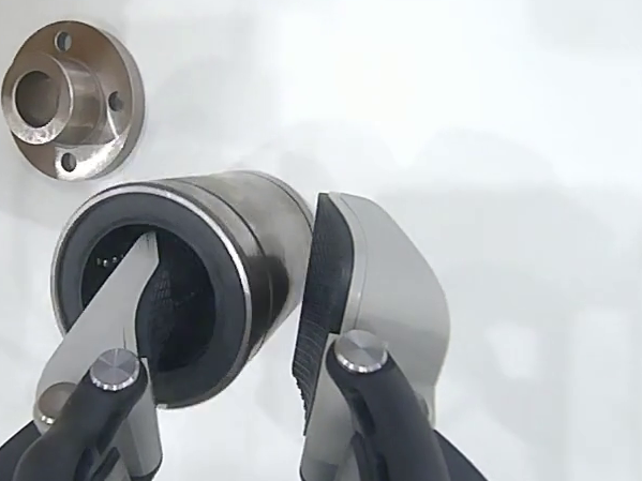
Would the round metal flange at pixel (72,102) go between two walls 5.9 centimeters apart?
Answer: yes
